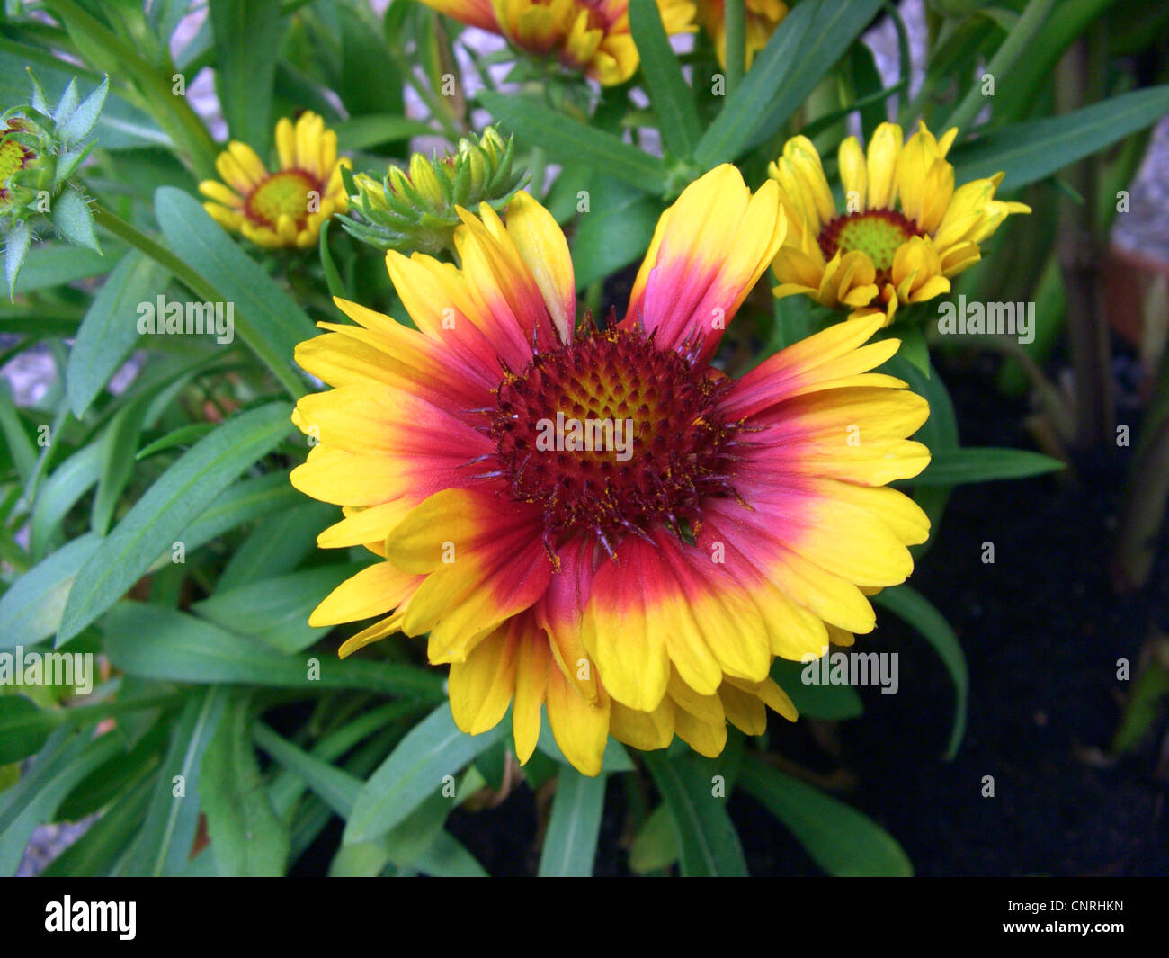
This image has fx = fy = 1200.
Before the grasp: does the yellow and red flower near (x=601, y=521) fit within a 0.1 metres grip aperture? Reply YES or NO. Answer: YES
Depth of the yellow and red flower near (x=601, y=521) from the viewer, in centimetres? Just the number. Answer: 14.9
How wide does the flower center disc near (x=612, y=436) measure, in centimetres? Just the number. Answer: 3.1
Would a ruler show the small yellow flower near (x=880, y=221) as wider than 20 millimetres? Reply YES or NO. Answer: YES
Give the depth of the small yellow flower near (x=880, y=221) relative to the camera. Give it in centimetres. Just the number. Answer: 16.8
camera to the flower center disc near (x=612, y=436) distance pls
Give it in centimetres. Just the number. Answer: 14.7
